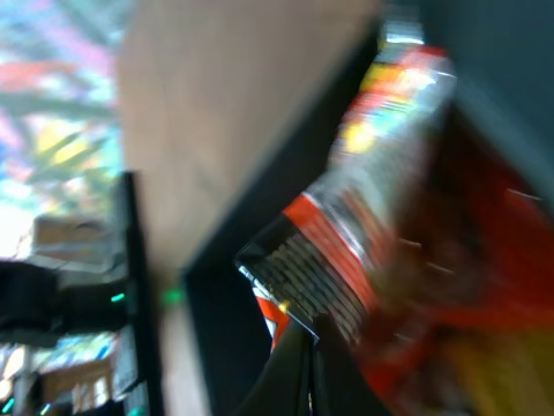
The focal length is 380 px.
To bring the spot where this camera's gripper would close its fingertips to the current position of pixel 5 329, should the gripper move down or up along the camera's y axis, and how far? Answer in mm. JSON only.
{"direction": "down", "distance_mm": 86}

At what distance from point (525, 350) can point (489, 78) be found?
107 millimetres

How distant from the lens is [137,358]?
0.438 meters

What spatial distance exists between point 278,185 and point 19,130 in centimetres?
132.5

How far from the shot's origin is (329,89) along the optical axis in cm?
15.4

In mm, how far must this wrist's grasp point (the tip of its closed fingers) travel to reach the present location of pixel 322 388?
34

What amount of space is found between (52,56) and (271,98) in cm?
99.8

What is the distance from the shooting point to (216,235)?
8.26 inches

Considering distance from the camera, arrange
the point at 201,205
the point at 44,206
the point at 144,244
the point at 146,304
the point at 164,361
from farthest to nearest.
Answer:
the point at 44,206 → the point at 144,244 → the point at 146,304 → the point at 164,361 → the point at 201,205

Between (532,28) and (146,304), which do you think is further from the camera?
(146,304)

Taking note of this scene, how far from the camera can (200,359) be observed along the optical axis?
8.09 inches

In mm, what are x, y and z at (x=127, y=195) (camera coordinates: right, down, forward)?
(-217, -18, 565)

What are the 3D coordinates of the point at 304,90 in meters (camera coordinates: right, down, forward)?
(0.021, -0.088, 0.279)

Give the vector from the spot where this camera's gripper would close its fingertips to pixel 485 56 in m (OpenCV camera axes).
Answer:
(0.051, -0.077, 0.004)

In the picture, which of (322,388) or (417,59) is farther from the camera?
(417,59)

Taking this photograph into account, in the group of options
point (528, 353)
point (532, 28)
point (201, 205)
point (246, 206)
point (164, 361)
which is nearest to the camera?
point (532, 28)

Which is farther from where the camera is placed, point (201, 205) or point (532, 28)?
point (201, 205)

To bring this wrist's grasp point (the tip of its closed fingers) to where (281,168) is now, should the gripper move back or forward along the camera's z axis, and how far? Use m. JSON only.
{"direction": "forward", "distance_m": 0.087}

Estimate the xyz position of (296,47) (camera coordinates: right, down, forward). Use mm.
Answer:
(15, -126, 293)

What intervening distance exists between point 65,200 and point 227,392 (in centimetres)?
158.7

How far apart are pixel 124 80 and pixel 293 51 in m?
0.518

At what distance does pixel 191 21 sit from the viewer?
474mm

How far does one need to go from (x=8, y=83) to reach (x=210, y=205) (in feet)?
3.376

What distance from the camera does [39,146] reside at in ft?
4.244

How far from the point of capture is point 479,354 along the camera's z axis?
150 millimetres

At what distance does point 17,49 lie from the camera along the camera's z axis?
1012 mm

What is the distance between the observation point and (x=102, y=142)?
4.431ft
